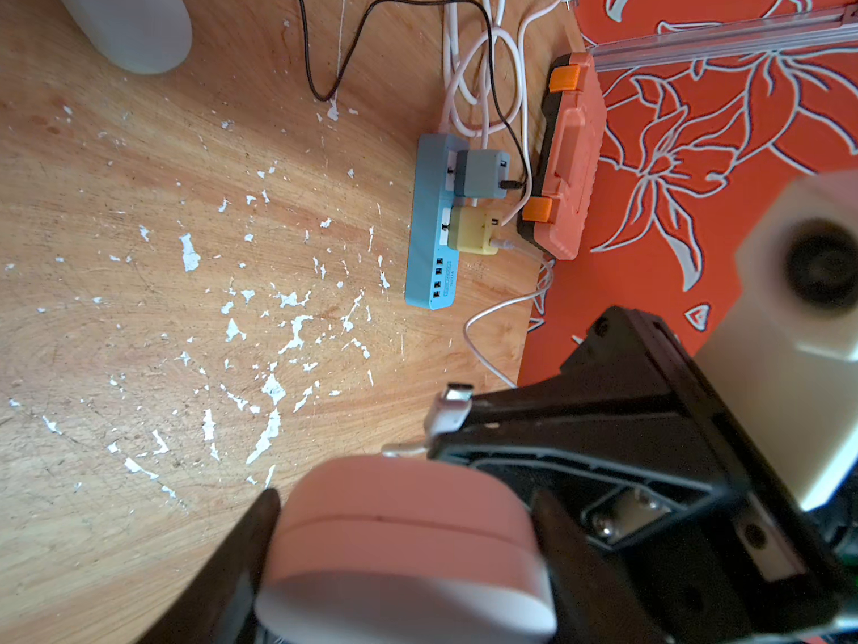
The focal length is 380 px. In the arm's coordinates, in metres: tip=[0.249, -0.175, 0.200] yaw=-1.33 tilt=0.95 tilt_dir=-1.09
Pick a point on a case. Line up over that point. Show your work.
Case: at (402, 546)
Spot straight below the gripper: (122, 337)
Gap right in the image ≈ -0.021 m (measured in the arm's xy plane; from this camera angle, the point appears right of the landing spot)
Gap up in the image ≈ 0.016 m (measured in the arm's xy plane; from this camera angle, the point appears below the landing spot)
Image right, in the arm's axes = (cos(yaw), sin(yaw)) = (cos(-1.33), sin(-1.33)) = (0.238, -0.971)
Image up, in the arm's axes = (-sin(yaw), cos(yaw)) = (0.971, 0.238)
Move = gap right × image right + gap up × image up = -0.021 × (0.238, -0.971) + 0.016 × (0.971, 0.238) = (0.011, 0.024) m
Goal = tip + move = (0.249, -0.175) + (0.011, 0.024) = (0.260, -0.151) m
Length of the move = √(0.011² + 0.024²) = 0.026 m
Already lined up (within 0.02 m)? 0.026 ≥ 0.02, so no
